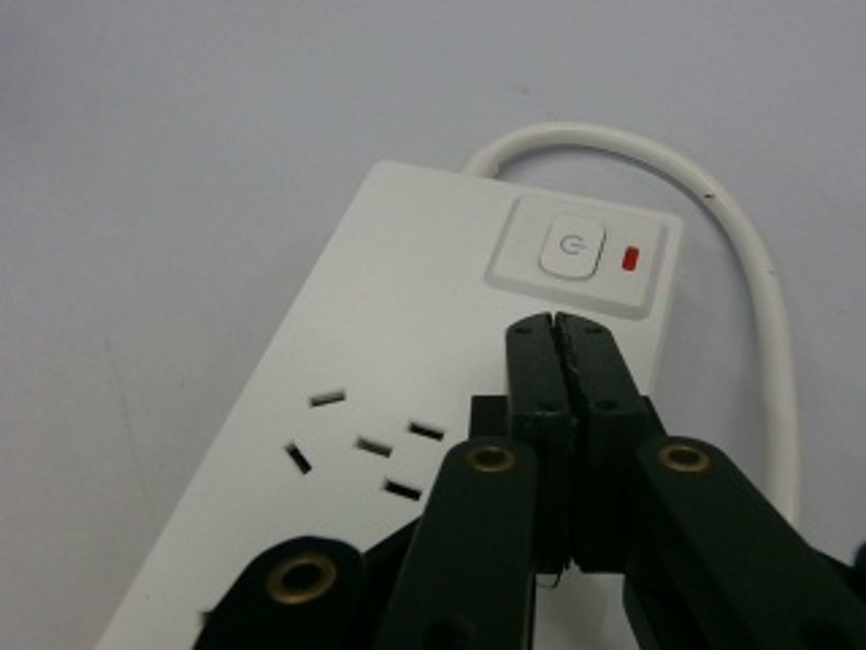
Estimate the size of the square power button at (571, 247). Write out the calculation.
True span ~ 1.3 cm
Endpoints: (548, 240), (600, 257)
Span in pixels = sqrt((600 - 548)**2 + (257 - 240)**2) = 55 px
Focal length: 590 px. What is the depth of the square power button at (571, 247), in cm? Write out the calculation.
Depth = focal length * true span / span in pixels = 590 * 1.3 / 55 = 13.9 cm
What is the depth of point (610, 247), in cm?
13.8
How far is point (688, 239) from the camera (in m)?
0.170
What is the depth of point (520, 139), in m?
0.185
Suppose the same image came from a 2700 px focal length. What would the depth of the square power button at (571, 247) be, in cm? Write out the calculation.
Depth = focal length * true span / span in pixels = 2700 * 1.3 / 55 = 63.8 cm
